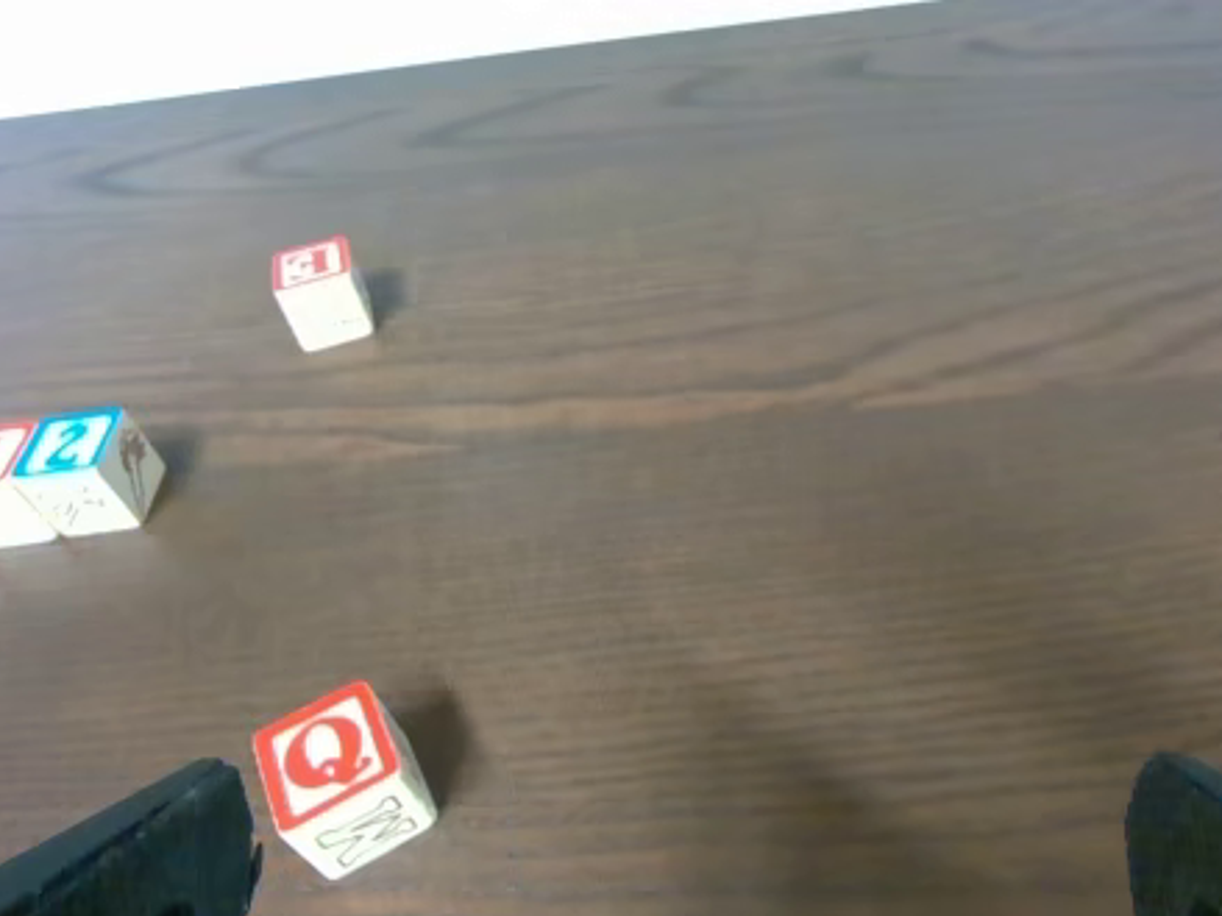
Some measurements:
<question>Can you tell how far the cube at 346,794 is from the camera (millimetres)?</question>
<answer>206</answer>
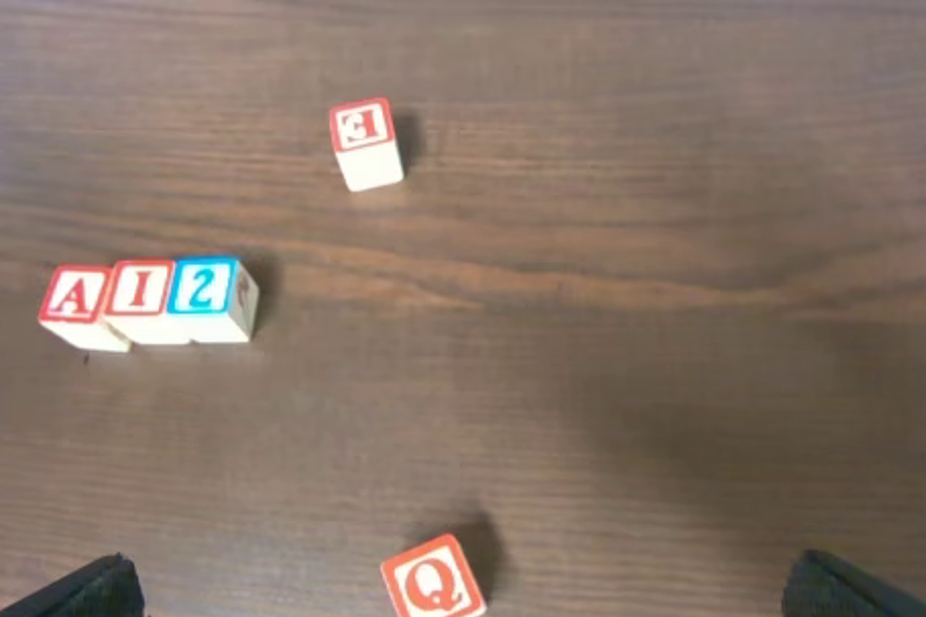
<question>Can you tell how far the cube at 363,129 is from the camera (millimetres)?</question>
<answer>326</answer>
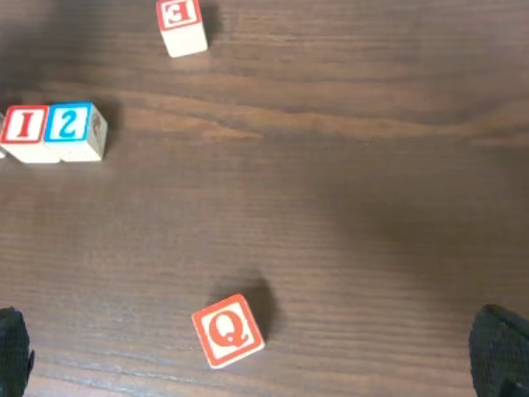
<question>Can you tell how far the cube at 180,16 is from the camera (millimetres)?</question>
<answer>325</answer>
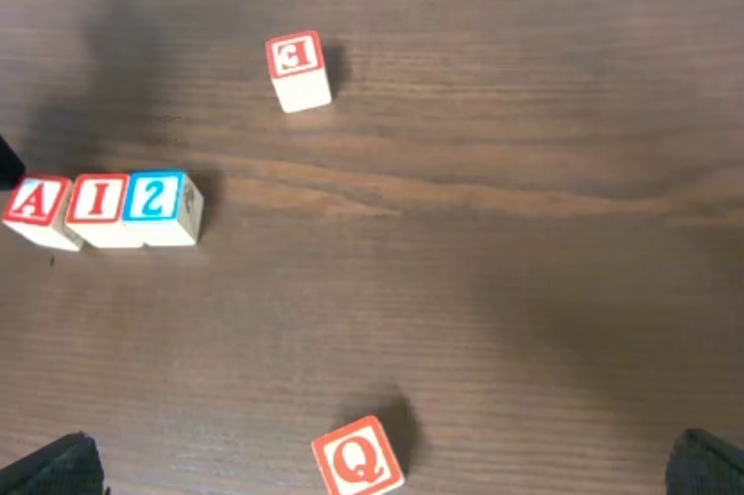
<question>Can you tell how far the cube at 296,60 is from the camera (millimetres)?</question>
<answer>325</answer>
